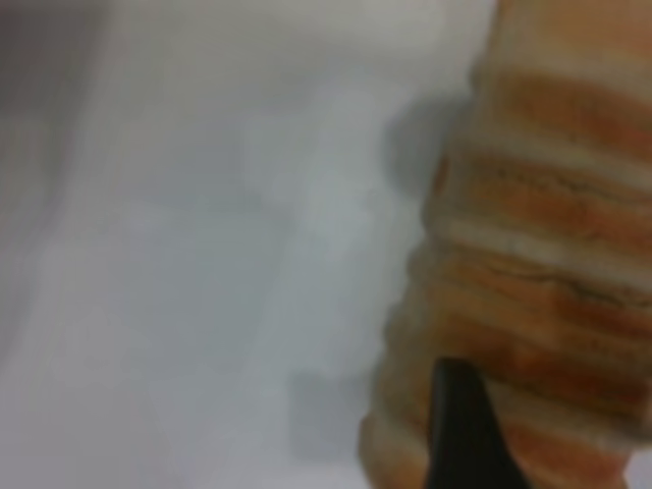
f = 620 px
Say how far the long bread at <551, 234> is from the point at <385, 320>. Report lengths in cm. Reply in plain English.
A string stretched from the long bread at <551, 234> to the point at <385, 320> would measure 6 cm.
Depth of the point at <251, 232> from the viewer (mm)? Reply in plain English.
The camera is separated from the point at <251, 232> by 177 mm.
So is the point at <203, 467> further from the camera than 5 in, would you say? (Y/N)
Y
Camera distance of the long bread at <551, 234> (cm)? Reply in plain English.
In camera coordinates, the long bread at <551, 234> has a depth of 13 cm.
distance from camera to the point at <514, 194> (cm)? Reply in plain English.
The depth of the point at <514, 194> is 13 cm.
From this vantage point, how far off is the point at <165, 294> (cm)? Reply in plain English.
The point at <165, 294> has a depth from the camera of 18 cm.
